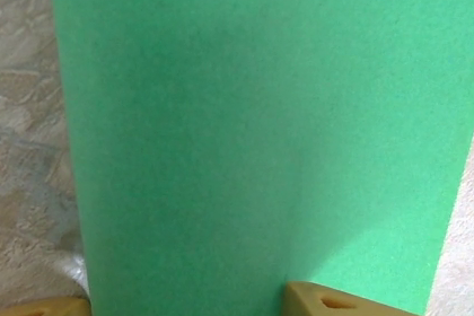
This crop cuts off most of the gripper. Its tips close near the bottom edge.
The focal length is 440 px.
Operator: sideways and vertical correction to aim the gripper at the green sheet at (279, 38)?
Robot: Right: 1.7 cm, up: 5.6 cm.
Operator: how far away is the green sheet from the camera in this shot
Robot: ~7.2 cm.
